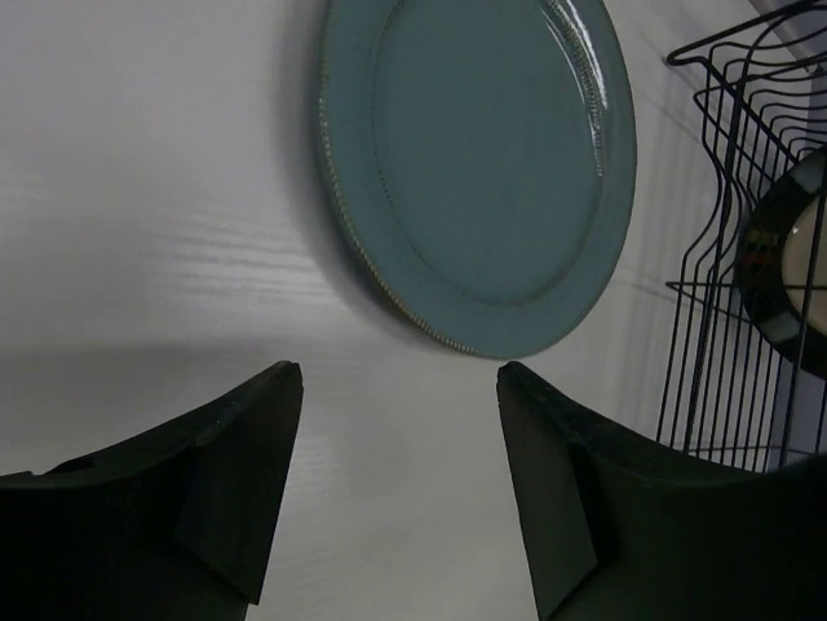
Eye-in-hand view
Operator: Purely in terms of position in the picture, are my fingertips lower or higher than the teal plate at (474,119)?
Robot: lower
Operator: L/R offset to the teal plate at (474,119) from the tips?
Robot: right 1.4 in
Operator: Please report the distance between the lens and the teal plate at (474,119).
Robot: 9.8 in
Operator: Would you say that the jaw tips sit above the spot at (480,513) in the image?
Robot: yes
